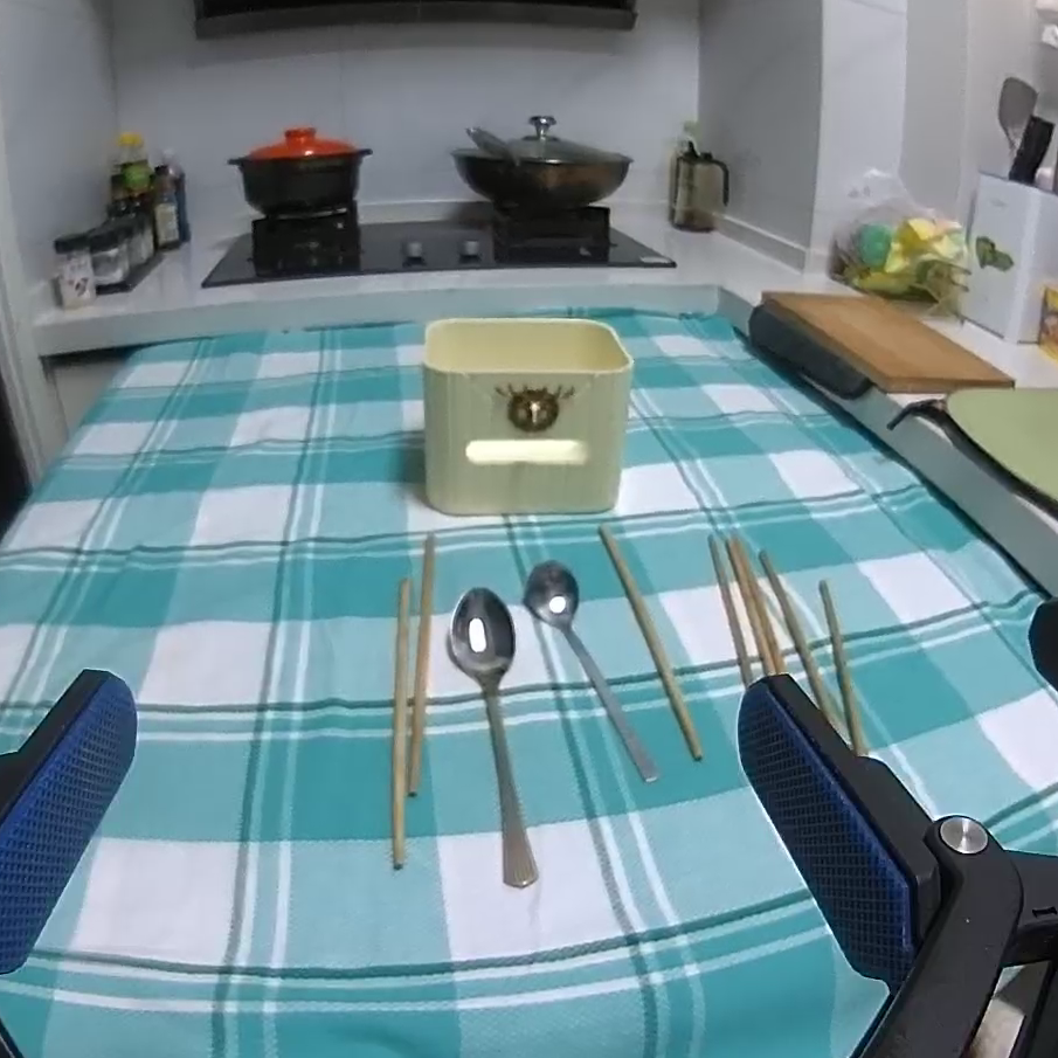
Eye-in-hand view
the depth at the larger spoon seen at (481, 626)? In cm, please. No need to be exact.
43 cm
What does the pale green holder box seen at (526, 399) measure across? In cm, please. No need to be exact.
15 cm
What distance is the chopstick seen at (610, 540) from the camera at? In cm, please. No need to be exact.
54 cm
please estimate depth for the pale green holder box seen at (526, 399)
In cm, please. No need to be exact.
53 cm
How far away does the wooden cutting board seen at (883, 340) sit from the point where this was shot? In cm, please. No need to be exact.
74 cm
